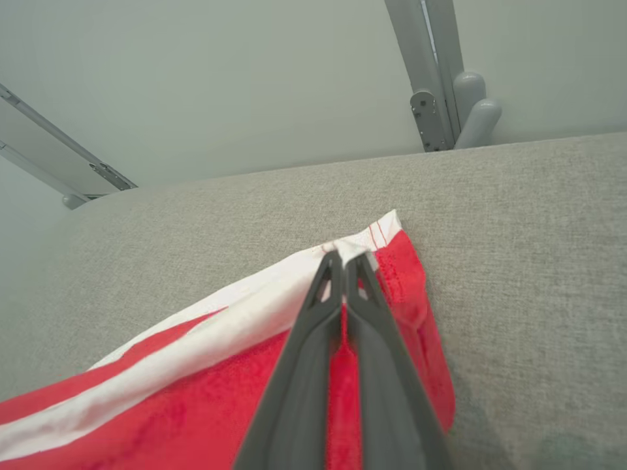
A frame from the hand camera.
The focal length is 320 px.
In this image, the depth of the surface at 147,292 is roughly 11 inches.
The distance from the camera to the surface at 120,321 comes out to 11 inches.
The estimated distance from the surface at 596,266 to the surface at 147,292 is 12 inches.
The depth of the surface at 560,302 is 5 inches.
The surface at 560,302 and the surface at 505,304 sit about 1 inch from each other.
